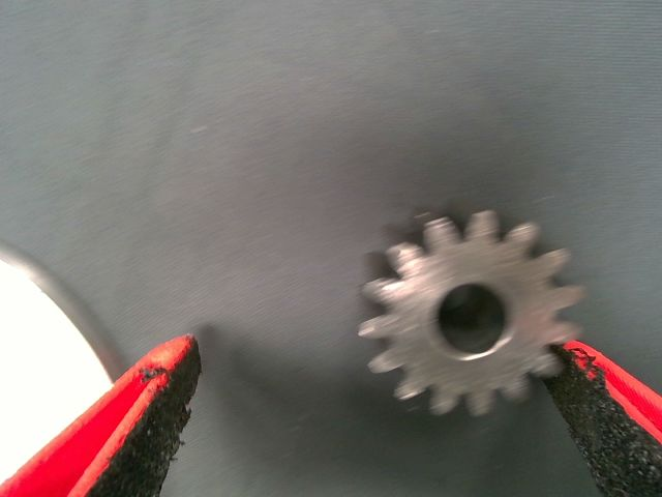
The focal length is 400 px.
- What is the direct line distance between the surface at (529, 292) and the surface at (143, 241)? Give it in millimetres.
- approx. 92 mm
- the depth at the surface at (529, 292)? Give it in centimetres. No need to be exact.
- approx. 8 cm
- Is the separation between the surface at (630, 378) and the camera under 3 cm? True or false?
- false
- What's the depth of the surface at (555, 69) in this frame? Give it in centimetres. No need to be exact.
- approx. 9 cm
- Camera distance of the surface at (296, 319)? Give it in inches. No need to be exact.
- approx. 4 in
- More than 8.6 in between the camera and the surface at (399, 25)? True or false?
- false
